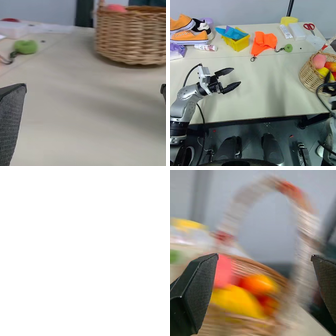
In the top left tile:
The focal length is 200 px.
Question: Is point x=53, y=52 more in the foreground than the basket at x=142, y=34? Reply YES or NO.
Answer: NO

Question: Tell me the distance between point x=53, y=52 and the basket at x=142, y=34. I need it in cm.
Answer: about 22.0 cm

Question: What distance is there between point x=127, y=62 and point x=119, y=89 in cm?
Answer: about 9.1 cm

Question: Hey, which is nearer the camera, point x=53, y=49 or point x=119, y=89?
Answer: point x=119, y=89

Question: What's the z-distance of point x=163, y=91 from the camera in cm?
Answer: about 10.5 cm

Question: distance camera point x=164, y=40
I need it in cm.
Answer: about 39.7 cm

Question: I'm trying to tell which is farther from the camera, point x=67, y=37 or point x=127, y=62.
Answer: point x=67, y=37

